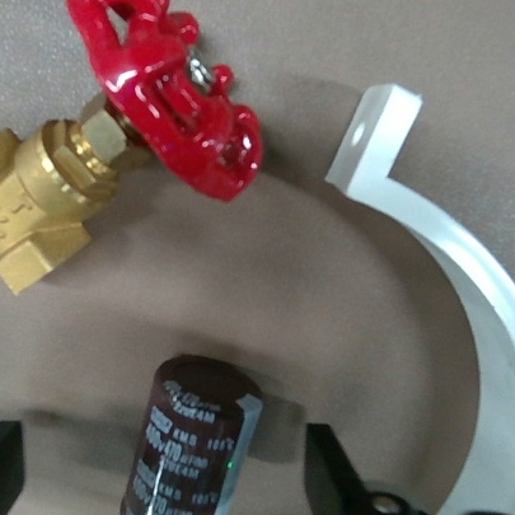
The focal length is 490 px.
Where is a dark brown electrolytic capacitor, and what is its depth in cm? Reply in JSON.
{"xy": [191, 468], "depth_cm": 12.3}
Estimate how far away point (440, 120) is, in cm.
12.8
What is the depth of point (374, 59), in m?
0.12
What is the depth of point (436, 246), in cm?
11.3
